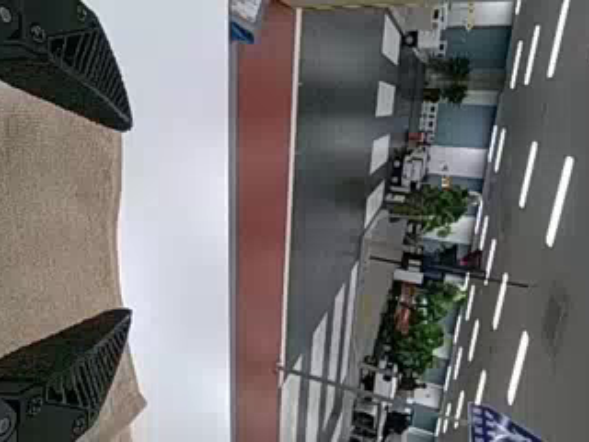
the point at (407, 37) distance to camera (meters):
8.185
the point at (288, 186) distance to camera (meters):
3.221
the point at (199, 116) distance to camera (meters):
0.452
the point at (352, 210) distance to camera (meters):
5.713
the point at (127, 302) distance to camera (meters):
0.390
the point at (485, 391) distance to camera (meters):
8.672
